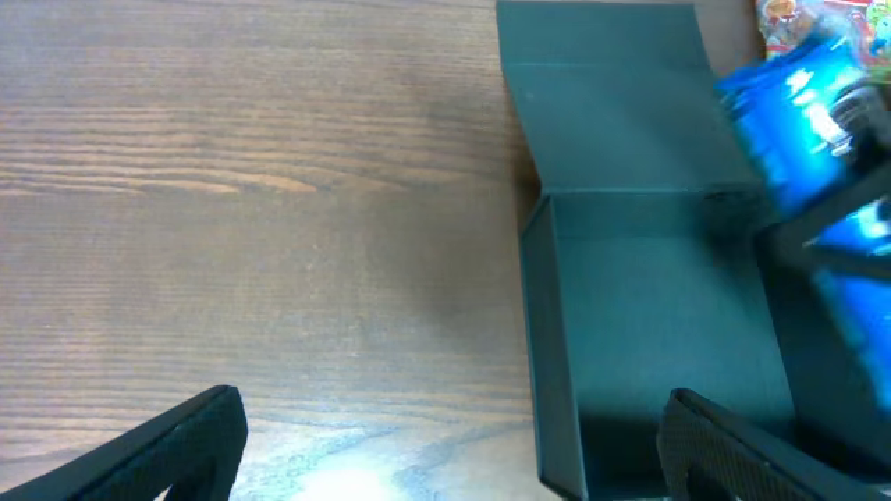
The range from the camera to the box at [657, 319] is 347 millimeters.
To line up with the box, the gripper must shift right.
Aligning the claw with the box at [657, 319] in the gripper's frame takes 162 millimeters right and 128 millimeters down.
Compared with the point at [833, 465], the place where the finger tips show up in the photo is higher.
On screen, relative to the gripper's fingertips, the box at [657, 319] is higher.
